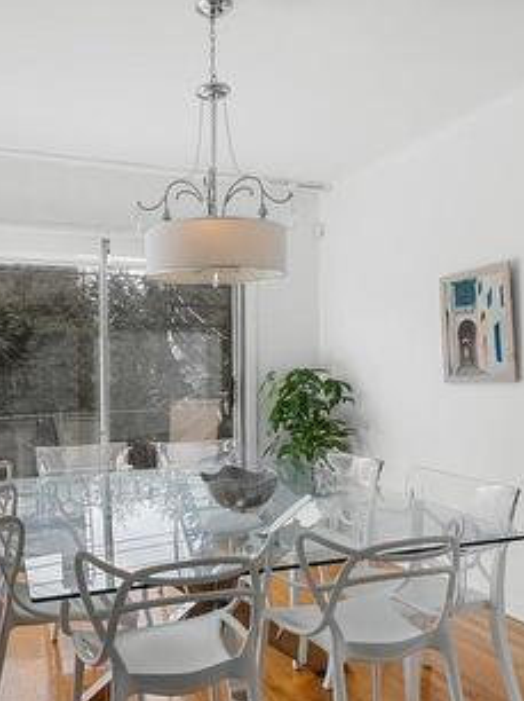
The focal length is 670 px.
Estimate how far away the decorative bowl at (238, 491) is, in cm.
266.4
